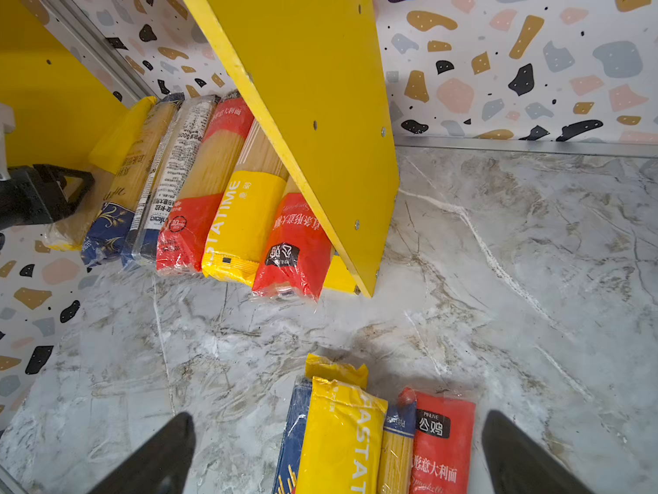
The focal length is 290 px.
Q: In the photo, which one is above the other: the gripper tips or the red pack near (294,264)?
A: The red pack near (294,264).
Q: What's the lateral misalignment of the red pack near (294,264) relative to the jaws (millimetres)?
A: Left: 39 millimetres.
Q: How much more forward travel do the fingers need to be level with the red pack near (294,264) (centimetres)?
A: 18.5 centimetres.
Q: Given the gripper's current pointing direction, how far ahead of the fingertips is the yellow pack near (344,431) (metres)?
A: 0.134 metres.
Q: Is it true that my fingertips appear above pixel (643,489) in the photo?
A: Yes.
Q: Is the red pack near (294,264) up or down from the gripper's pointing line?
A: Down.
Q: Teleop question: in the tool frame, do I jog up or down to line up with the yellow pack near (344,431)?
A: Down.
